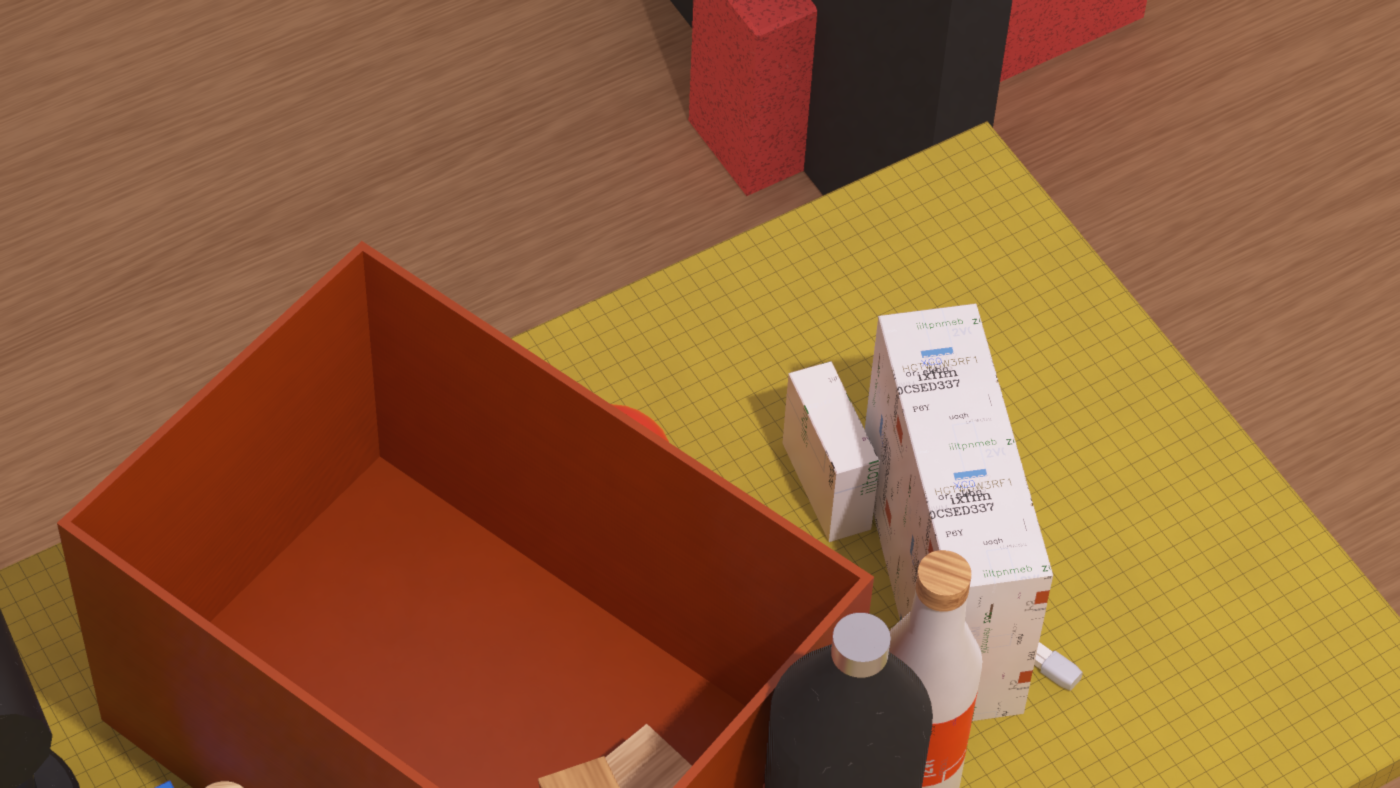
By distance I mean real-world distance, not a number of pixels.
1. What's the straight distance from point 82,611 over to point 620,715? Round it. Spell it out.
thirty-four centimetres
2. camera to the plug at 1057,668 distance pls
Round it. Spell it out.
two hundred eleven centimetres
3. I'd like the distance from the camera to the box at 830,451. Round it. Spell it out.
two hundred twelve centimetres
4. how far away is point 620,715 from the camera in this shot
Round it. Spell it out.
two hundred nine centimetres
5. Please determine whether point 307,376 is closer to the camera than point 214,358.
yes
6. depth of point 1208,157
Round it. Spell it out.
three hundred fifty-seven centimetres
